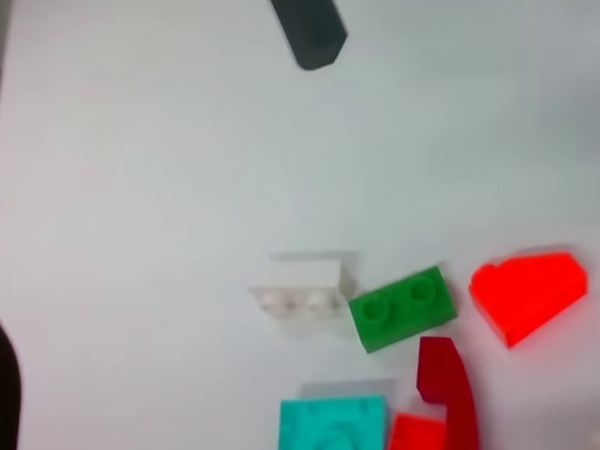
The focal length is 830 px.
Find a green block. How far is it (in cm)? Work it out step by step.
Pixel: (415, 303)
Edges: (357, 327), (448, 290)
Size in pixels = sqrt((448 - 357)^2 + (327 - 290)^2) = 98 px
Real size ≈ 3.0 cm
Distance from the camera = focal length * real size / size in pixels = 830 * 3.0 / 98 = 25.4 cm
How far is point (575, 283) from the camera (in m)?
0.247
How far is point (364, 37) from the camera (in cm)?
32.6
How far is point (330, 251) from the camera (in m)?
0.280
